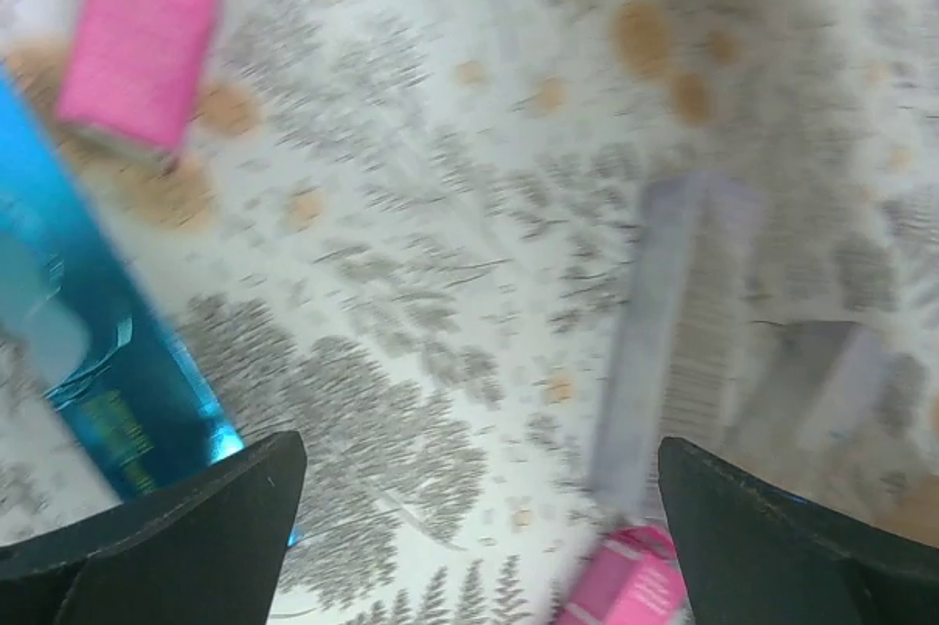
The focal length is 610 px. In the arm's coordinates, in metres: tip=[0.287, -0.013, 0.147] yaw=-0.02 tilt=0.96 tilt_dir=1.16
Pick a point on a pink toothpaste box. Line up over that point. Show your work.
Pink toothpaste box: pixel (140, 50)
Where the gripper would land: (343, 415)
Offset right in the picture ≈ -0.074 m
Offset up in the picture ≈ 0.120 m
Picture right, in the arm's axes = (cos(yaw), sin(yaw)) = (cos(-0.02), sin(-0.02)) = (1.000, -0.020)
Picture up, in the arm's axes = (-sin(yaw), cos(yaw)) = (0.020, 1.000)
Move = offset right × picture right + offset up × picture up = -0.074 × (1.000, -0.020) + 0.120 × (0.020, 1.000) = (-0.072, 0.121) m
New position = tip + move = (0.287, -0.013) + (-0.072, 0.121) = (0.215, 0.108) m
Distance to move = √((-0.072)² + 0.121²) = 0.141 m
Lined up before the move (within 0.02 m)? 0.141 ≥ 0.02, so no
